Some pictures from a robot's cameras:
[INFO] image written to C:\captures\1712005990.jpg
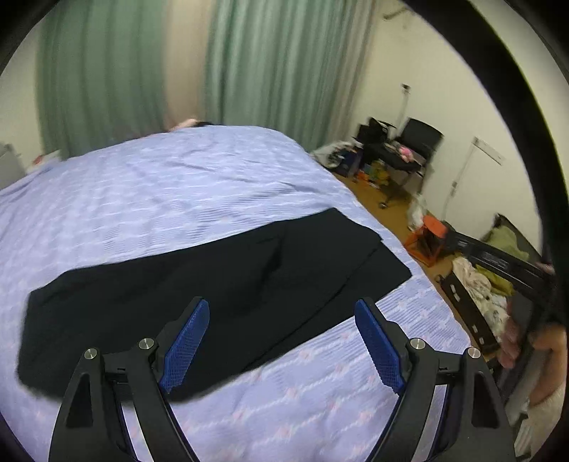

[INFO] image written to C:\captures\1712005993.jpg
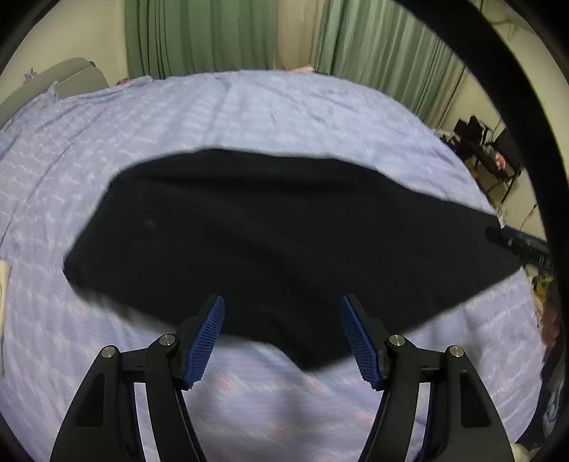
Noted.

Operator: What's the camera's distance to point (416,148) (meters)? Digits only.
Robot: 0.404
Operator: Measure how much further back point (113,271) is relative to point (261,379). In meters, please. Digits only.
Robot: 0.029
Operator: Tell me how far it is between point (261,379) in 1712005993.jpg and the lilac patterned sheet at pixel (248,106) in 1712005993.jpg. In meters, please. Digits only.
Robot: 0.470
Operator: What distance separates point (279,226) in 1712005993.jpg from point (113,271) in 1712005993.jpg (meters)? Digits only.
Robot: 0.166
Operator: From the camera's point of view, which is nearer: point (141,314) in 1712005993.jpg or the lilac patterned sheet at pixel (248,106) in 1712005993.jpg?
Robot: point (141,314) in 1712005993.jpg
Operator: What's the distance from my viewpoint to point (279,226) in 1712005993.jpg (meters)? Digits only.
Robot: 0.210
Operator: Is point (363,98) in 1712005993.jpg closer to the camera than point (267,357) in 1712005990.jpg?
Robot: no
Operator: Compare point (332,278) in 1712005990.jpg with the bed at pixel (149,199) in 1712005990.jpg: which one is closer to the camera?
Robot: point (332,278) in 1712005990.jpg
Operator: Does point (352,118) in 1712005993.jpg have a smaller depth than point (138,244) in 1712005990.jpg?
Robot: no
